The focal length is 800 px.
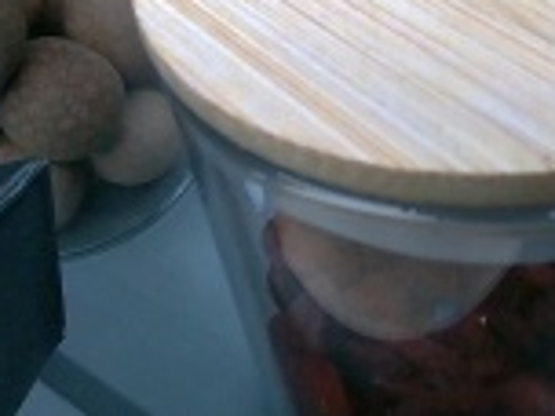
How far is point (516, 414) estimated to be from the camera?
0.289 ft

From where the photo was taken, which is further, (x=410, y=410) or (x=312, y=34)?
(x=410, y=410)

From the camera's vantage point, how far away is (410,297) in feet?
0.23

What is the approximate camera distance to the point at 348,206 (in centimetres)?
6.3

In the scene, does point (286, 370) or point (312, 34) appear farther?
point (286, 370)

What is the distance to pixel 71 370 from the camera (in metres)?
0.15

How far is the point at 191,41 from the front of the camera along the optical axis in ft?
0.22

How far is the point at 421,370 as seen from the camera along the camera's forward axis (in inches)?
3.22

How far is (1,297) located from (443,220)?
0.05 meters

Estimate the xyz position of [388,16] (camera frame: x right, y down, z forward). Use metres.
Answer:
(0.010, -0.016, 0.066)

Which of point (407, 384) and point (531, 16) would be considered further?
point (407, 384)

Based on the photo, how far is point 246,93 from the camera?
0.207 ft

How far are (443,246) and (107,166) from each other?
0.10 meters

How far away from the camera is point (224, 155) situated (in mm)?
68

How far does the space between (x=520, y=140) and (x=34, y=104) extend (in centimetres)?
10.2

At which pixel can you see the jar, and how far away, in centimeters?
(458, 180), 5.6 centimeters

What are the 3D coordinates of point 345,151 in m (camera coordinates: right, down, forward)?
(0.005, -0.004, 0.058)

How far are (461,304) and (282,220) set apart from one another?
0.058ft
